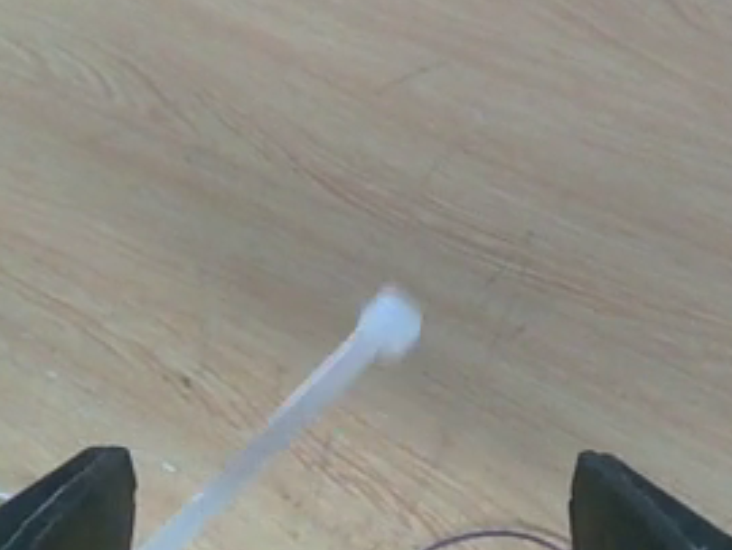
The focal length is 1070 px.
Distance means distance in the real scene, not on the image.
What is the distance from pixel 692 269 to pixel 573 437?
0.094 metres

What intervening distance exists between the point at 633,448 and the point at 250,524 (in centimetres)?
16.2

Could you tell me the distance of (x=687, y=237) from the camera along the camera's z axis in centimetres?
47.3

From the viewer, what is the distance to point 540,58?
1.768 feet

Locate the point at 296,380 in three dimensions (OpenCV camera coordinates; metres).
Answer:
(-0.030, 0.048, 0.473)

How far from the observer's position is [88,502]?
4.85 inches

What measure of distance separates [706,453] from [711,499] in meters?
0.019

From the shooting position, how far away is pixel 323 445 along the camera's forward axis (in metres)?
0.455

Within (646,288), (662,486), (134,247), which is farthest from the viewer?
(134,247)

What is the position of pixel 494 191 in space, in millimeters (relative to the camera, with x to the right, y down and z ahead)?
(61, -39, 504)

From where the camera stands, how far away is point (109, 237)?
0.533 meters

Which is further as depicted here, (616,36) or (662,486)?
(616,36)

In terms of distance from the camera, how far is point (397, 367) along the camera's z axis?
0.467 metres

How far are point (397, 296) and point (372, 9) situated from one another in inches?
6.95

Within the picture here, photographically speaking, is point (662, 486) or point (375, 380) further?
point (375, 380)

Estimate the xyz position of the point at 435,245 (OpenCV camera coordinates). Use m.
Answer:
(0.032, -0.013, 0.495)

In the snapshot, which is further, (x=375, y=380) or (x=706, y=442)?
(x=375, y=380)

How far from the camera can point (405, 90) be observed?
54.5 centimetres

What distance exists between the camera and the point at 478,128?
524 millimetres

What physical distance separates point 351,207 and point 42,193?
0.541 ft

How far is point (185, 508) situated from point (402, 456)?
0.095 metres

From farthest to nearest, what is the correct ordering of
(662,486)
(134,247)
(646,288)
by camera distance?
1. (134,247)
2. (646,288)
3. (662,486)

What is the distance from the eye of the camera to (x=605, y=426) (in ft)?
1.430
